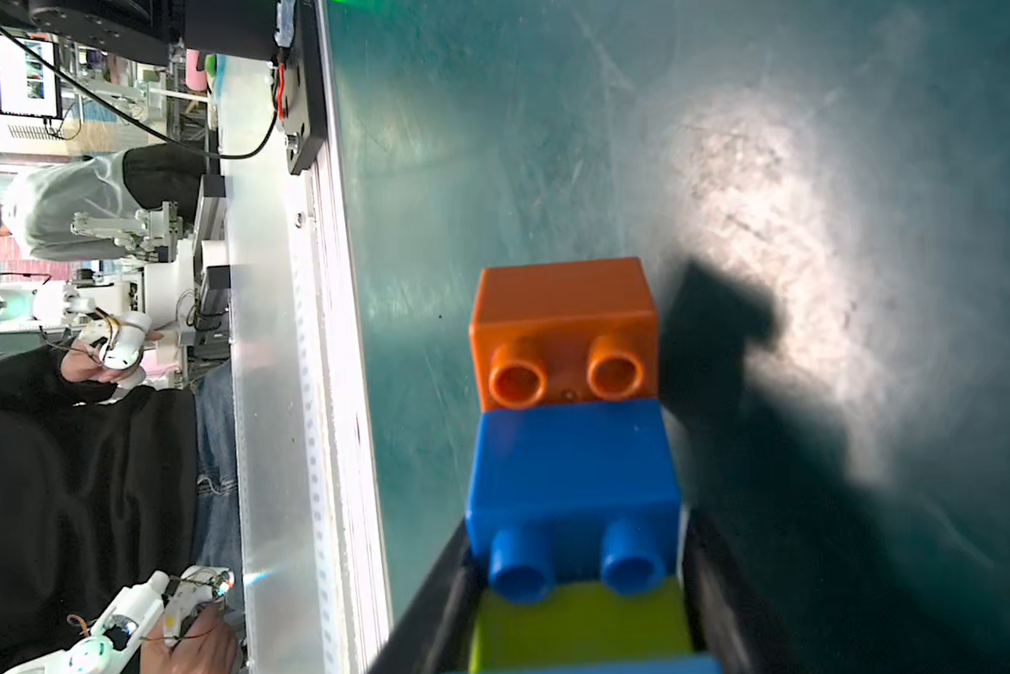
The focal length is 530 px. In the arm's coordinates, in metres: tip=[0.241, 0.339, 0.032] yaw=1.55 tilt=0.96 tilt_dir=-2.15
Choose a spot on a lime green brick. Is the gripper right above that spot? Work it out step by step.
Lime green brick: at (591, 624)
Spot straight below the gripper: (681, 531)
Error right in the picture: about 0.016 m, ignoring height (the point only appears left of the landing spot because of the viewpoint)
Error up in the picture: about 0.006 m, ignoring height (the point only appears below the landing spot because of the viewpoint)
Picture right, in the arm's axes = (cos(yaw), sin(yaw)) = (cos(1.55), sin(1.55)) = (0.021, 1.000)
Picture up, in the arm's axes = (-sin(yaw), cos(yaw)) = (-1.000, 0.021)
Move = error right * picture right + error up * picture up = 0.016 * (0.021, 1.000) + 0.006 * (-1.000, 0.021) = (-0.006, 0.016) m
Goal = tip + move = (0.241, 0.339) + (-0.006, 0.016) = (0.235, 0.355) m
Distance to move = sqrt((-0.006)^2 + 0.016^2) = 0.017 m
Lined up (within 0.02 m)? 0.017 < 0.02, so yes
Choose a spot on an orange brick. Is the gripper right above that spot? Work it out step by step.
Orange brick: at (565, 320)
Spot straight below the gripper: (681, 531)
Error right in the picture: about 0.002 m
Error up in the picture: about 0.044 m
Picture right, in the arm's axes = (cos(yaw), sin(yaw)) = (cos(1.55), sin(1.55)) = (0.021, 1.000)
Picture up, in the arm's axes = (-sin(yaw), cos(yaw)) = (-1.000, 0.021)
Move = error right * picture right + error up * picture up = 0.002 * (0.021, 1.000) + 0.044 * (-1.000, 0.021) = (-0.044, 0.003) m
Goal = tip + move = (0.241, 0.339) + (-0.044, 0.003) = (0.197, 0.342) m
Distance to move = sqrt((-0.044)^2 + 0.003^2) = 0.044 m
Lined up (within 0.02 m)? 0.044 >= 0.02, so no
